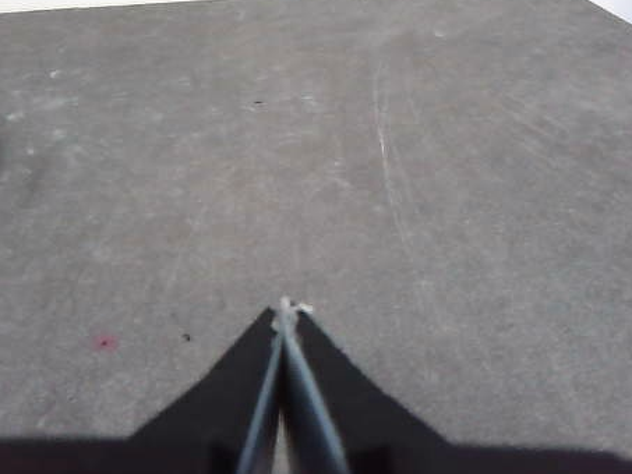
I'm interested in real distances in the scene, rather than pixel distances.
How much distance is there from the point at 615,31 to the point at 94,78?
1.608 ft

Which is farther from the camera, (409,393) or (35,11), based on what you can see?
(35,11)

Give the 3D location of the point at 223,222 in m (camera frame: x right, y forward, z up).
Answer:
(-0.053, 0.359, 0.008)

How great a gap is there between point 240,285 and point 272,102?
21.6cm

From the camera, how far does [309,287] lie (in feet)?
1.032

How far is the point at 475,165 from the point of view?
410 mm

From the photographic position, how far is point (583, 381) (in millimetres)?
271

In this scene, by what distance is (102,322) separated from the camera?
0.968 feet

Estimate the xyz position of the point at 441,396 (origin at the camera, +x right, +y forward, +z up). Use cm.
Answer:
(5.1, 26.3, -6.5)

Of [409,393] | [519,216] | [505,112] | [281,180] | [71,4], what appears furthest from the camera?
[71,4]

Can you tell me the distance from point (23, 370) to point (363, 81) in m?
0.352

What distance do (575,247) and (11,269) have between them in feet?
0.973

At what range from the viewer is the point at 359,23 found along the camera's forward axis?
645mm

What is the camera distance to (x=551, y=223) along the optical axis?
359mm

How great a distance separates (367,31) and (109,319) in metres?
0.432

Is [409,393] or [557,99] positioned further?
[557,99]

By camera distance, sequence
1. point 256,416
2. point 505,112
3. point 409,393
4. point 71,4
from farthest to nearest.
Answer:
point 71,4 → point 505,112 → point 409,393 → point 256,416

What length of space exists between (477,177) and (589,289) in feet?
0.352

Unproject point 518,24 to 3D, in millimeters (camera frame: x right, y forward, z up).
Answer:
(202, 630, 214)

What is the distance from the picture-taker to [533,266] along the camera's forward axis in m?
0.329

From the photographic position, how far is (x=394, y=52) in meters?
0.574

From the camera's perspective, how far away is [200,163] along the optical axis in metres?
0.412
